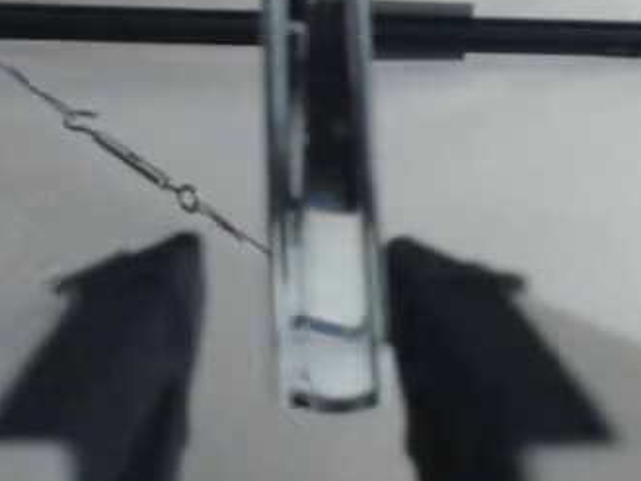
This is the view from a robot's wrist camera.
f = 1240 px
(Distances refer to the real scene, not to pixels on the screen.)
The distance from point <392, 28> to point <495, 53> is 8.2 centimeters.
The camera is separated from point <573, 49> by 92.1 centimeters.
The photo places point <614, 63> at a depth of 92.3 centimeters.
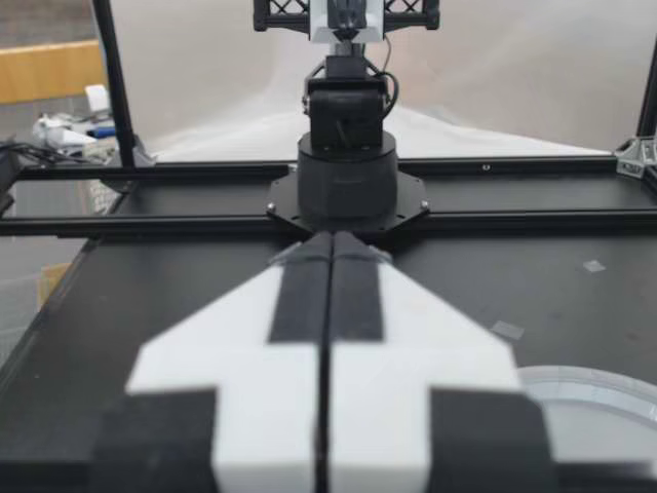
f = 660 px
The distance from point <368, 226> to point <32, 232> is 44.5 centimeters.
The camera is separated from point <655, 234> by 79.7 centimeters.
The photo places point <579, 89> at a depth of 101.6 centimeters.
